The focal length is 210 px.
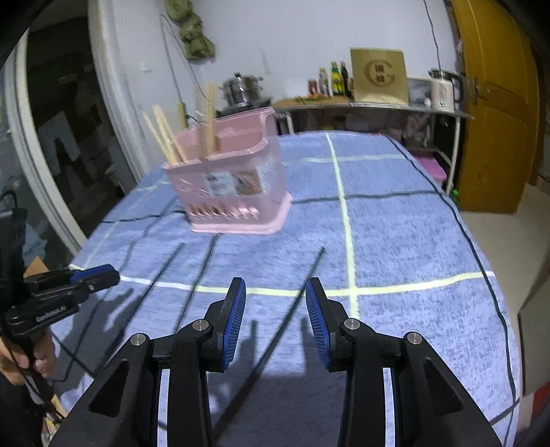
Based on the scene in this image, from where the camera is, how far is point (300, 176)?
37.9 centimetres

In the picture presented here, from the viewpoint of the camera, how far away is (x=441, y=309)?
136 mm

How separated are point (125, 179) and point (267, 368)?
2.137 meters

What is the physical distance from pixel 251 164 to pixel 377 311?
0.190 metres

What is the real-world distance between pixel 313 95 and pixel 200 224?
118.0cm

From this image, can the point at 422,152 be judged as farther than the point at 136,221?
Yes

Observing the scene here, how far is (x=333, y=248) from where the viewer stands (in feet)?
0.746

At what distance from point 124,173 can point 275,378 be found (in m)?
2.070

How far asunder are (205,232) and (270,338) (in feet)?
0.623

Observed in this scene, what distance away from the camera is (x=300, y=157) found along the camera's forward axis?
0.449 metres

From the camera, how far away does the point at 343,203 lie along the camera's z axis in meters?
0.287

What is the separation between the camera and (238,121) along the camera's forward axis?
28.4 cm

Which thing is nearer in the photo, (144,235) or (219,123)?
(219,123)

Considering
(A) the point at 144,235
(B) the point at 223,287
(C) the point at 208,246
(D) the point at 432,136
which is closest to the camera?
(B) the point at 223,287

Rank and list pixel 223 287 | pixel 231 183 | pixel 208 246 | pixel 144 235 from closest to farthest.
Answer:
1. pixel 223 287
2. pixel 231 183
3. pixel 208 246
4. pixel 144 235

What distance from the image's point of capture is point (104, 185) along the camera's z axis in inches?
104.12

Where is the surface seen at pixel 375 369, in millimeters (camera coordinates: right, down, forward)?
(31, 45, 49)

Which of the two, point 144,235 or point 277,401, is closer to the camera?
point 277,401

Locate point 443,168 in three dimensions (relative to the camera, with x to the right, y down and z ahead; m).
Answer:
(1.113, -0.375, 1.044)

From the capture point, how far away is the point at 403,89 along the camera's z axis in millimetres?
792

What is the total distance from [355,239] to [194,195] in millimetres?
211

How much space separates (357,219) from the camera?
0.255 m

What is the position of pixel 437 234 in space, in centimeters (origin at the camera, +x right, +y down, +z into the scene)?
(19.3, 1.2, 19.8)
